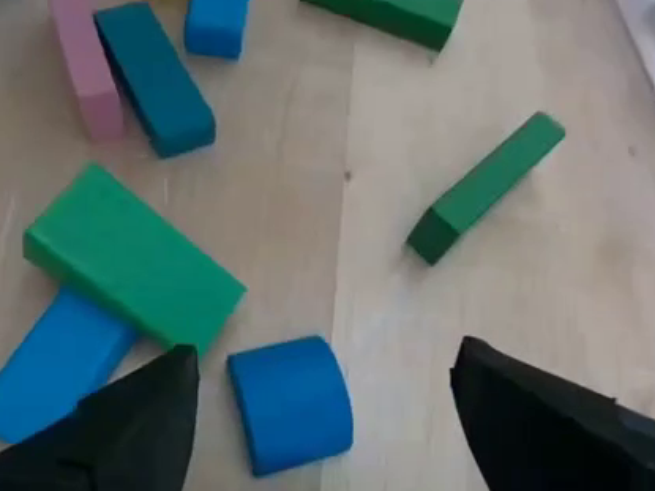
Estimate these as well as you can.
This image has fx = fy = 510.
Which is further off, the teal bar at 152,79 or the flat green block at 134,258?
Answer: teal bar
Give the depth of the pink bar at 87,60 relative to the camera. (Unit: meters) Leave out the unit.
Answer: 0.184
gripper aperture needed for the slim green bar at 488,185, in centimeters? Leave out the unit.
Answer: 1.5
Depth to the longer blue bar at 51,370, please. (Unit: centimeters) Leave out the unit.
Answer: 14.5
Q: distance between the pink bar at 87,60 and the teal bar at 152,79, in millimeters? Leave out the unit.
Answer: 24
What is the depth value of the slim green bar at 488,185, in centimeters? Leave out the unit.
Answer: 18.5
